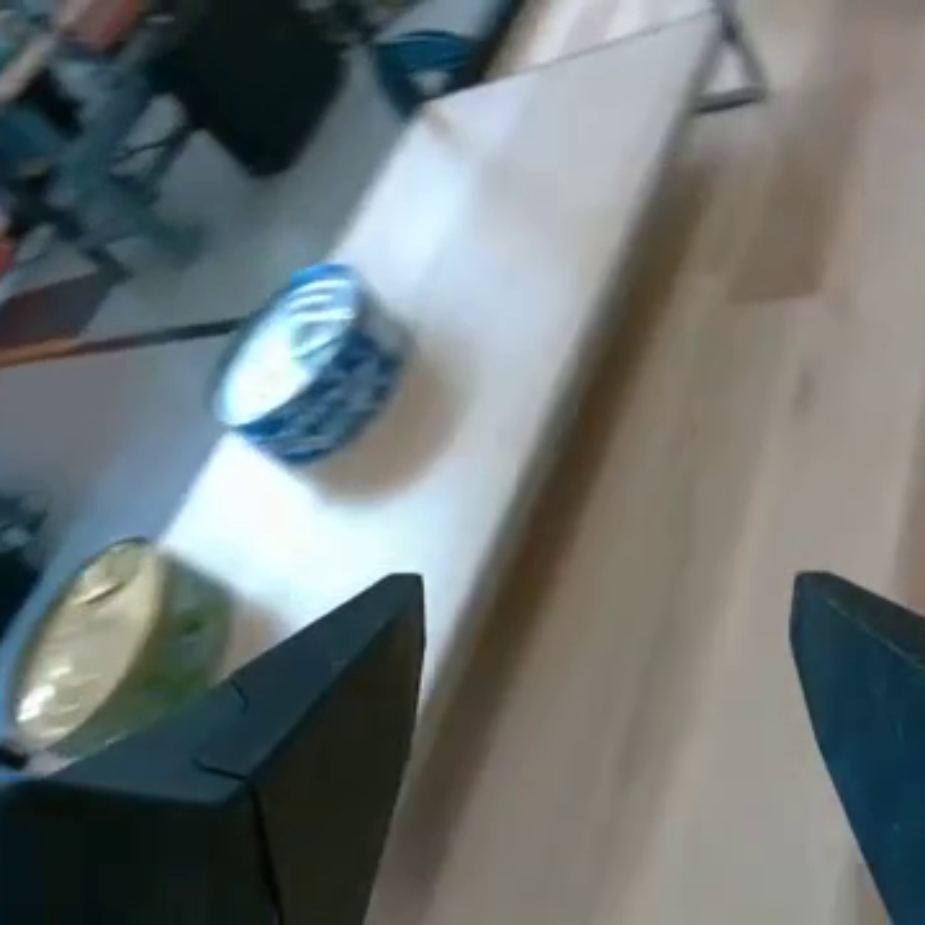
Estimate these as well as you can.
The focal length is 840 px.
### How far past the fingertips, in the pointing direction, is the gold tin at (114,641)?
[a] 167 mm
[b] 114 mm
[a]

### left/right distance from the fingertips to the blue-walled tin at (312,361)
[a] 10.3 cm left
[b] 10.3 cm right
[a]

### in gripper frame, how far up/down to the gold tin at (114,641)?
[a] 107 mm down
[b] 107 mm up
[a]

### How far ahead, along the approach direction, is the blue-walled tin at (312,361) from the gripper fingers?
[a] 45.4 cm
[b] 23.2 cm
[b]

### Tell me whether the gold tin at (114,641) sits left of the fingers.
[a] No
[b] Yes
[b]

